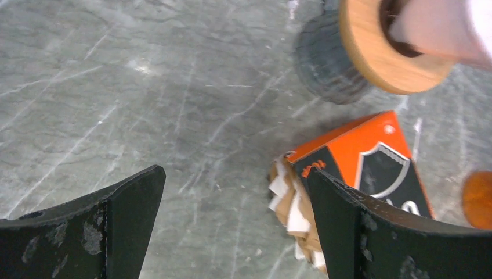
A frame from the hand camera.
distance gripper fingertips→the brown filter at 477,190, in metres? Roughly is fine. About 0.40 metres.
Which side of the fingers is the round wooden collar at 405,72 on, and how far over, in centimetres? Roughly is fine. Right by 14 centimetres.
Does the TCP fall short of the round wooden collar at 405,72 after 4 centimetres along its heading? Yes.
